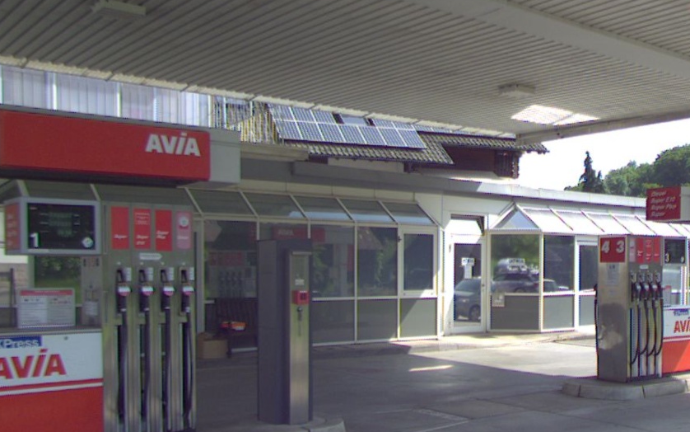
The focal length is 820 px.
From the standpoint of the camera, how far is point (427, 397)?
10.3 m

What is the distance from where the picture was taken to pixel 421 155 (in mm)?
31362

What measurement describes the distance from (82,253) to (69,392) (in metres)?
1.05

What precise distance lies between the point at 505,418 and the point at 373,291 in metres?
7.77

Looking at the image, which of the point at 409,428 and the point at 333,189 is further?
the point at 333,189

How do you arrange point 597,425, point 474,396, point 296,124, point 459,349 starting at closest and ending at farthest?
point 597,425 → point 474,396 → point 459,349 → point 296,124

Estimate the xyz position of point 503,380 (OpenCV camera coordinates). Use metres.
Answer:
(2.38, 2.36, 11.95)

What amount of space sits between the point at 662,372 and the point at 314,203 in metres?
8.04

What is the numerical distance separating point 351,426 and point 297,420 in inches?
34.8

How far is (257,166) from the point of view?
1605 cm

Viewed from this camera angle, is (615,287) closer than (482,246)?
Yes

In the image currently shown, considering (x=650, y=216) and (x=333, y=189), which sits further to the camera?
(x=333, y=189)

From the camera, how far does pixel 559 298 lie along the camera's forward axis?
19.3 meters

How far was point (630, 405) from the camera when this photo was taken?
30.8ft

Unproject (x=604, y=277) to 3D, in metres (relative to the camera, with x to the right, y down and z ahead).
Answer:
(3.57, 0.80, 10.88)

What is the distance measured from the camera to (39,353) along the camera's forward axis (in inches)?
257

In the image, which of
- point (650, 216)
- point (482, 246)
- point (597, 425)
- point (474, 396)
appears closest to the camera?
point (597, 425)

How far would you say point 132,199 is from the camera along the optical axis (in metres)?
14.6

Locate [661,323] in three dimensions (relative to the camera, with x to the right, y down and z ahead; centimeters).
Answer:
(440, 142, 1085)

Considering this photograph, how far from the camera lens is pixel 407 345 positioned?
15748 millimetres

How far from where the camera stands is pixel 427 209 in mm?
18229

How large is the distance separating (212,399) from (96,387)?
3.69m

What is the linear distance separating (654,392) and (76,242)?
733 centimetres
